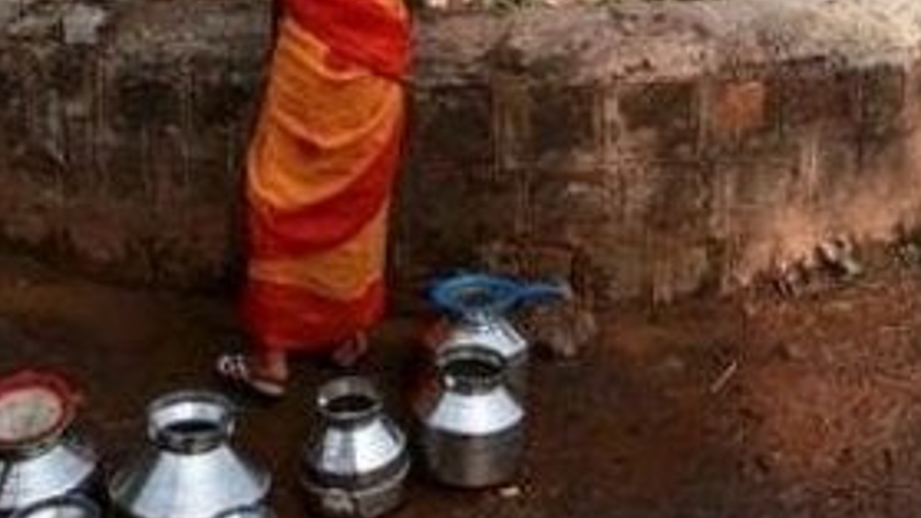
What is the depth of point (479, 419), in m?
3.311
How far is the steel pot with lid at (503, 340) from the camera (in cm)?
352.5
